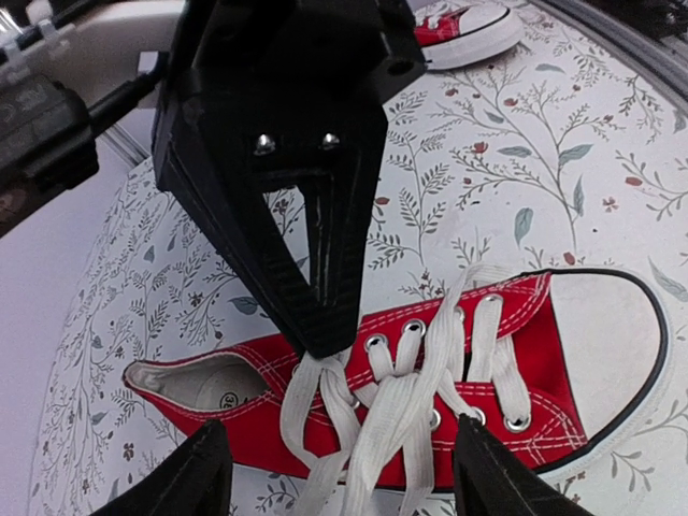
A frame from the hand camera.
Do I correct left or right to get aligned with the shoe located at (550, 355)?
=> Right
How far in front of the tool tip does the shoe located at (550, 355) sit along the tool axis, ignoring sideways offset? In millimetres, please.
=> Around 25 mm
How much do I need to move up or down, in my own frame, to center the gripper on the shoe located at (550, 355)? In millimetres, please.
=> 5 mm up
